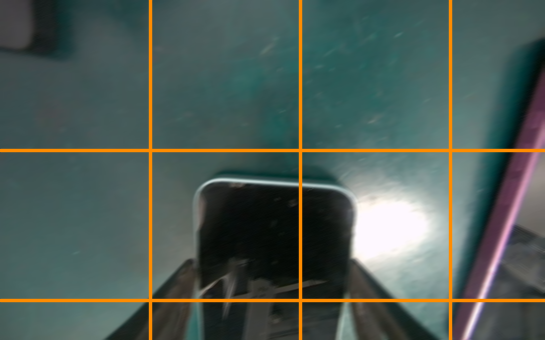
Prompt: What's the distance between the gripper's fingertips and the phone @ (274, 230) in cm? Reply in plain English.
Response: The Euclidean distance from the gripper fingertips to the phone @ (274, 230) is 2.2 cm.

